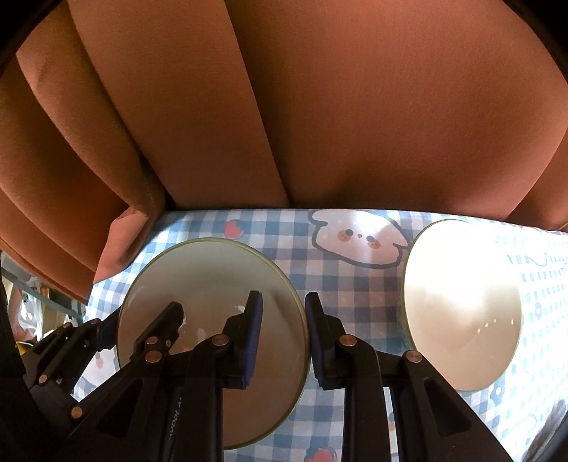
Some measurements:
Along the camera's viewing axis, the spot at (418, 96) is 10.5 cm out.
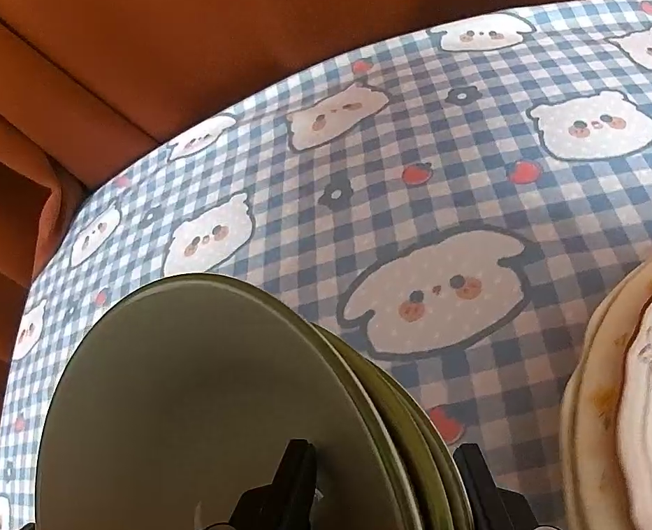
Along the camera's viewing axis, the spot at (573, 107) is 29.4 cm out.
